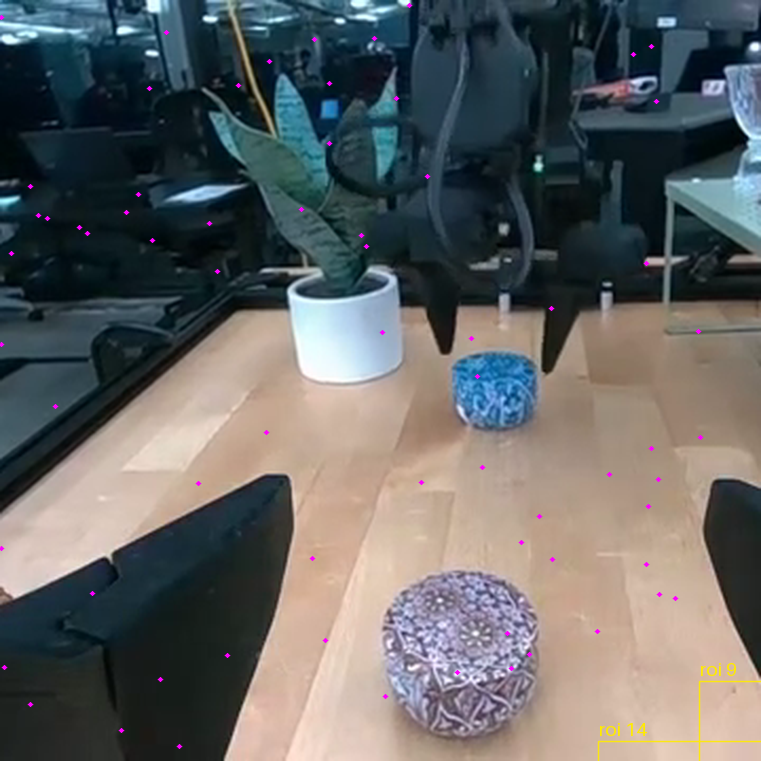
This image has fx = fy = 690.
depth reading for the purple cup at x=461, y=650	0.264 meters
